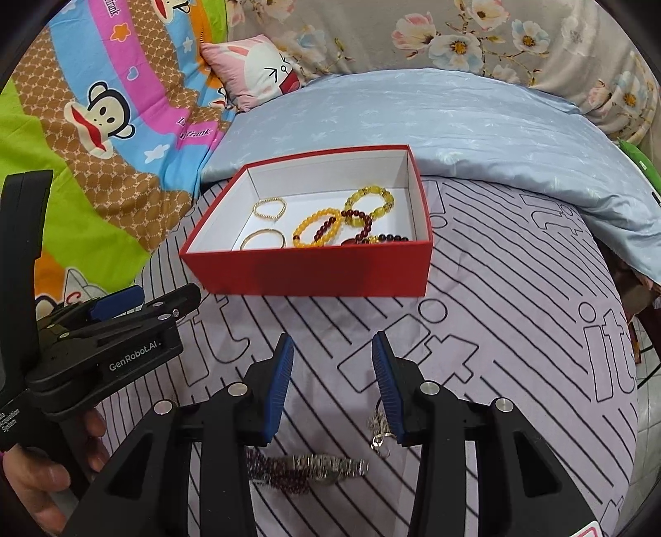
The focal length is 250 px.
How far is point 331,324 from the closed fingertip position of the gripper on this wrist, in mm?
85

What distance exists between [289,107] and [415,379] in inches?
29.80

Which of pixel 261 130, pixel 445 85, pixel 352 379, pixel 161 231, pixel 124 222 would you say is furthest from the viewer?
pixel 445 85

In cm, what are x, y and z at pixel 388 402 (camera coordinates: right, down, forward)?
(2.1, 4.6, 8.4)

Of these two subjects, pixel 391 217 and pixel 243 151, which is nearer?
pixel 391 217

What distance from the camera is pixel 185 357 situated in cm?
21.8

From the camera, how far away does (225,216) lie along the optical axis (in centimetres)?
29.0

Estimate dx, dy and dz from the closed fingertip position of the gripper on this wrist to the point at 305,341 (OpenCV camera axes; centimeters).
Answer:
(-2.3, 1.6, 8.0)

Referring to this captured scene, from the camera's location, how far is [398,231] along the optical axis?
0.271 meters

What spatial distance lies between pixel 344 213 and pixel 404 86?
2.185 ft

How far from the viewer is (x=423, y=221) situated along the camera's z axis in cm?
19.8

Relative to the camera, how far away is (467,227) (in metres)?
0.254

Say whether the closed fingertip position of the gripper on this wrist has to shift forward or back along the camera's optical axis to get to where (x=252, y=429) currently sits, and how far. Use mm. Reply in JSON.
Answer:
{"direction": "back", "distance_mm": 65}

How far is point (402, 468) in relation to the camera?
13.3cm

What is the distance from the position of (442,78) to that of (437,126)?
1.857 ft

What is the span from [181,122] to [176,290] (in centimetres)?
58.5

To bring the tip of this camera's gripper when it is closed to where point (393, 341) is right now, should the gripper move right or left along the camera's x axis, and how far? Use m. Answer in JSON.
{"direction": "right", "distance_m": 0.047}

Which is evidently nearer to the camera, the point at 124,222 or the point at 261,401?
the point at 261,401

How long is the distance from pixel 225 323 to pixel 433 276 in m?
0.205

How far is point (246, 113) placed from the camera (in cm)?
70.0

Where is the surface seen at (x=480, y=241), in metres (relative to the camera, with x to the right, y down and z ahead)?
(0.157, -0.038, 0.237)

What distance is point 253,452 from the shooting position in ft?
0.502

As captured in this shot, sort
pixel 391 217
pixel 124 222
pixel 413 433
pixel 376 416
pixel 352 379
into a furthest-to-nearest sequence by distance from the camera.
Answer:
pixel 124 222
pixel 391 217
pixel 352 379
pixel 376 416
pixel 413 433

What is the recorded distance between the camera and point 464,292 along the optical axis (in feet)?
0.679

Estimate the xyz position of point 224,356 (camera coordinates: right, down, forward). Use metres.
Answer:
(-0.099, 0.072, 0.213)

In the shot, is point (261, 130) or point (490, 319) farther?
point (261, 130)

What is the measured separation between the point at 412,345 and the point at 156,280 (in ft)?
1.083
